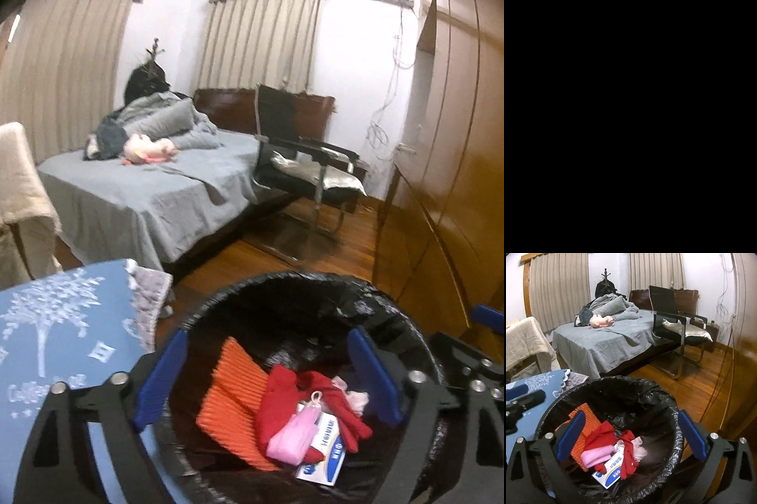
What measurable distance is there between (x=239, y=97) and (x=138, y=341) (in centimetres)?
276.1

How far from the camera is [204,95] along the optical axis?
2470 mm

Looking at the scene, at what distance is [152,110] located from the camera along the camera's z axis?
132.3 centimetres

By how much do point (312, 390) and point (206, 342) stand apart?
0.167m

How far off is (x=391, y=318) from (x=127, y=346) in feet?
1.123

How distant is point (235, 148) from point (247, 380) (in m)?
1.545

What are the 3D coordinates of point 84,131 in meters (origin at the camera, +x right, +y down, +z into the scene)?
(-1.838, -1.329, 1.858)

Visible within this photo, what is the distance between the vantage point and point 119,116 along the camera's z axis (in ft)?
4.435

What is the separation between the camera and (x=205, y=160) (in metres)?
1.154

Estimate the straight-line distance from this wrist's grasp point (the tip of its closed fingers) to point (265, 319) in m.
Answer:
0.228

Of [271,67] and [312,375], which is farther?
[271,67]

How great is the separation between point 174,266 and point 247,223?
0.620 m

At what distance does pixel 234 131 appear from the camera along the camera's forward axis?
2.513 meters

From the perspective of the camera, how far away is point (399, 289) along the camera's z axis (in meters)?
0.649

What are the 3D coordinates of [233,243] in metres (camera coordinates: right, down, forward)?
(-0.106, -0.050, 1.368)

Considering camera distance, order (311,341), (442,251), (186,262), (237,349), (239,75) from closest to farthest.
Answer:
(237,349) < (311,341) < (442,251) < (186,262) < (239,75)

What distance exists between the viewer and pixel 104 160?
1.205 m

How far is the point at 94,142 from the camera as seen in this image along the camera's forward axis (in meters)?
1.219

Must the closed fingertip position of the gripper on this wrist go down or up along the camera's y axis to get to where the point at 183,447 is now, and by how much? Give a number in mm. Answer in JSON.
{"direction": "down", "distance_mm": 117}

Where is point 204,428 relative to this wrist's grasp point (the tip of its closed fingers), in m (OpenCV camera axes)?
(-0.059, 0.132, 0.058)

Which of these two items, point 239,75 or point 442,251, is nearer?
point 442,251

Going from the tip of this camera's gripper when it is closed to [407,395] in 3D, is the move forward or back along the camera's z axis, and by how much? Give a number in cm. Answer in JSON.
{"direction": "back", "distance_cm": 7.0}

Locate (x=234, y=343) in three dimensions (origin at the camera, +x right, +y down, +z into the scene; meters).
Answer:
(-0.023, 0.113, 0.282)

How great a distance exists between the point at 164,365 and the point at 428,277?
1.868 feet

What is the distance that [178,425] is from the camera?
0.162m

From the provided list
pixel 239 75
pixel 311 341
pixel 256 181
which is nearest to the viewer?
pixel 311 341

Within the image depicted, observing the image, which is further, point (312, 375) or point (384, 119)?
point (384, 119)
